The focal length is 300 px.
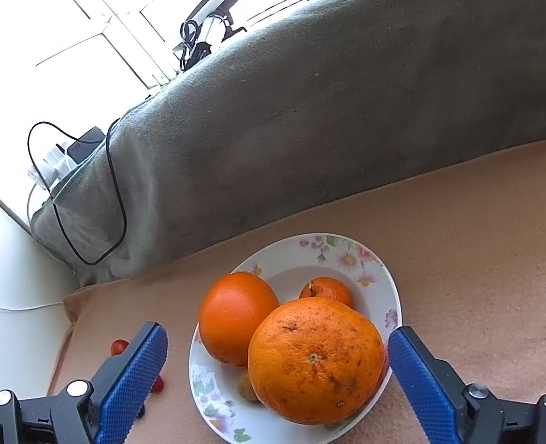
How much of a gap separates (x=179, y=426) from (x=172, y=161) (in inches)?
9.72

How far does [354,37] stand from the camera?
0.18m

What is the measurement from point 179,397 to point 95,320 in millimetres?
301

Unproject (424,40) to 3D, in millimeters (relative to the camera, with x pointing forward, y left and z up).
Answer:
(163, -107, 132)

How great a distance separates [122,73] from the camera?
0.85m

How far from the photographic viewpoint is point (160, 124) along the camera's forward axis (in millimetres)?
244

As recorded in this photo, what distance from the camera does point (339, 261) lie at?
22.9 cm

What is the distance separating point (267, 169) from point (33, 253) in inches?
20.46

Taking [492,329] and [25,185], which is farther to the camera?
[25,185]

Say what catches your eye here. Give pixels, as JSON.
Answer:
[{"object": "brown fruit", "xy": [246, 384]}]

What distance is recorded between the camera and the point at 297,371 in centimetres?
12.5

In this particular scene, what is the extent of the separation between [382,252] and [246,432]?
0.17 m

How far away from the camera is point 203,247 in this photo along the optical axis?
13.97 inches

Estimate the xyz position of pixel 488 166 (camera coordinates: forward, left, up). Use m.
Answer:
(0.214, -0.194, 0.054)

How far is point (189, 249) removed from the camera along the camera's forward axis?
0.35m

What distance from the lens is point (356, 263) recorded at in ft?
0.71

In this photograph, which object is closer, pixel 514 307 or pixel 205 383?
pixel 514 307

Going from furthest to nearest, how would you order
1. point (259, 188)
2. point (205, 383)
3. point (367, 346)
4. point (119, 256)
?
1. point (119, 256)
2. point (259, 188)
3. point (205, 383)
4. point (367, 346)
